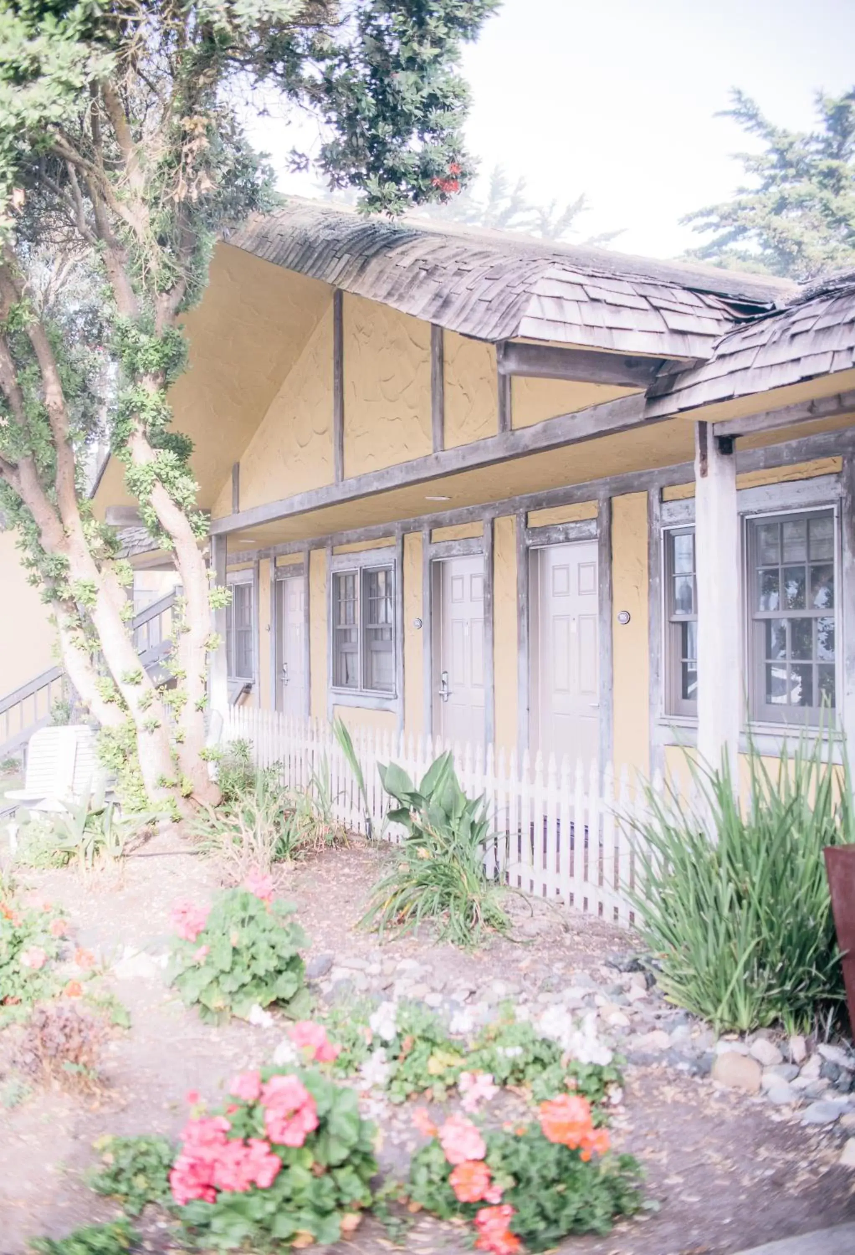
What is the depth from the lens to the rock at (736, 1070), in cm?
400.0
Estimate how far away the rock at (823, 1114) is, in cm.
370.5
